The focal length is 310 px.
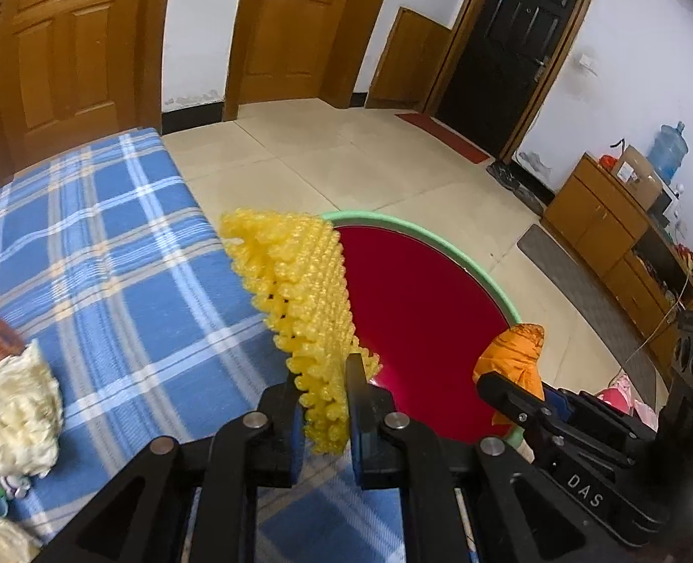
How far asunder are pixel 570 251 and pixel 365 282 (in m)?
1.91

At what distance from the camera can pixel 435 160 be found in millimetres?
1793

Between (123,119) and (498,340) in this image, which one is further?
(123,119)

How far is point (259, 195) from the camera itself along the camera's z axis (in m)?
1.11

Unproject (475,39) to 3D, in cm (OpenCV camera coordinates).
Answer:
(114.2, -207.1, 187.1)

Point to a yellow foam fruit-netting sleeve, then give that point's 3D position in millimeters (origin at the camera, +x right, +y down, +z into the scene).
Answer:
(297, 282), at (-14, 0, 88)

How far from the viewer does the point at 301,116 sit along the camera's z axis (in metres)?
1.69

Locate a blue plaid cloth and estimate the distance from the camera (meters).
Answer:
(102,232), 0.168 meters

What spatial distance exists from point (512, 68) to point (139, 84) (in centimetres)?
259.6

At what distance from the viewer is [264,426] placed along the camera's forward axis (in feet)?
0.24

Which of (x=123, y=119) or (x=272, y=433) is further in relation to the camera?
(x=123, y=119)

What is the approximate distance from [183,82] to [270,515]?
1.62 m

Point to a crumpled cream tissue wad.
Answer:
[24,402]

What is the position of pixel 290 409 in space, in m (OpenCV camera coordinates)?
(-0.016, 0.037, 0.082)

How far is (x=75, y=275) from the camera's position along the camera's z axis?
0.14 m

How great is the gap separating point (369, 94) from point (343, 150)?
916 mm

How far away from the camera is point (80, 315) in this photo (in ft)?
0.43

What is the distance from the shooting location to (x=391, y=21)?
1.55 metres

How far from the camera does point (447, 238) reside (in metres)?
1.27

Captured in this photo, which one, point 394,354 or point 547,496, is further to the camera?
point 394,354
